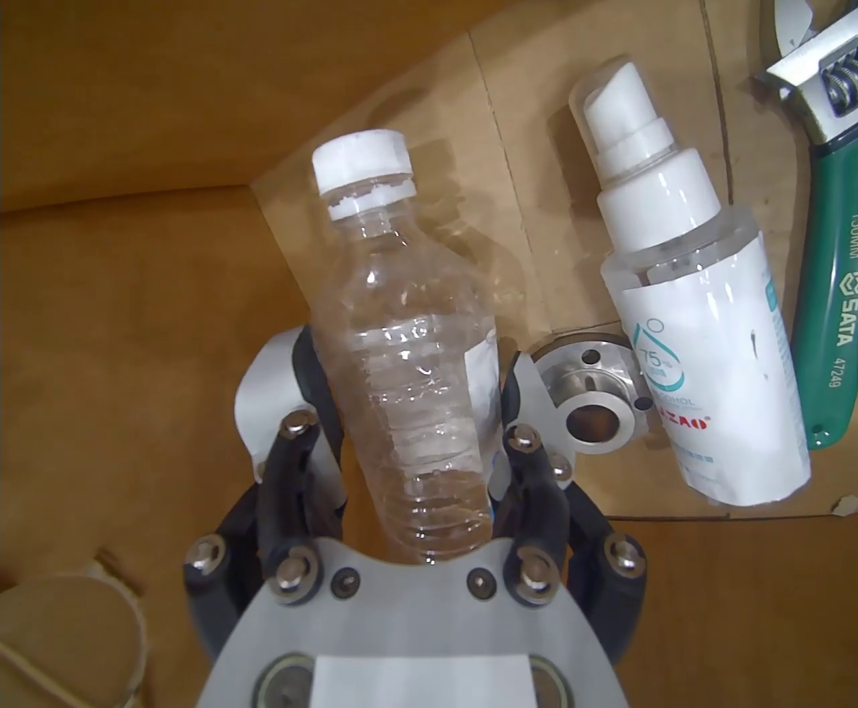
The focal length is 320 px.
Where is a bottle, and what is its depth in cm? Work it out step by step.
Position in the image: (403, 320)
Endpoints: (327, 373), (491, 311)
Size in the image = √((491 − 327)² + (373 − 311)²) = 175 px
Actual size ≈ 5.8 cm
Distance from the camera = focal length × actual size / size in the image = 320 × 5.8 / 175 = 10.6 cm
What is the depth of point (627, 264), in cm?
9.1
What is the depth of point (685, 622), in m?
0.104
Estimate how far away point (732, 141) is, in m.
0.085
